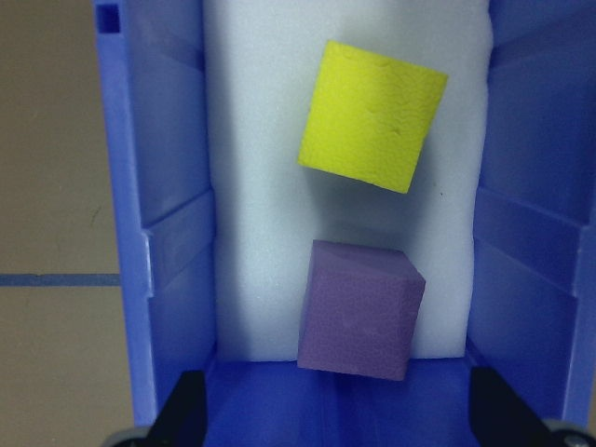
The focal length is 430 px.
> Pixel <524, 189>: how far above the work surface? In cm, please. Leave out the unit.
8.1
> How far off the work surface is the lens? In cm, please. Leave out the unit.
30.5
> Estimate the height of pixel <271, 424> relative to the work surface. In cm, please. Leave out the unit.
8.9
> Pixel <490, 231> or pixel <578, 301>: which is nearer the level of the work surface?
pixel <490, 231>
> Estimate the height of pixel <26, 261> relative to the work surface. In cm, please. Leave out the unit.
0.0
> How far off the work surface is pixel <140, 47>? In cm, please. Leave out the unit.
12.1
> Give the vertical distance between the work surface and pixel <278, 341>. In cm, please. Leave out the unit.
3.4
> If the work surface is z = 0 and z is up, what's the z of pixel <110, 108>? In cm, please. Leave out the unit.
13.5
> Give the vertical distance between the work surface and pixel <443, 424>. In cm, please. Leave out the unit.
8.8
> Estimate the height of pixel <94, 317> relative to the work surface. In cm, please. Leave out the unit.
0.0
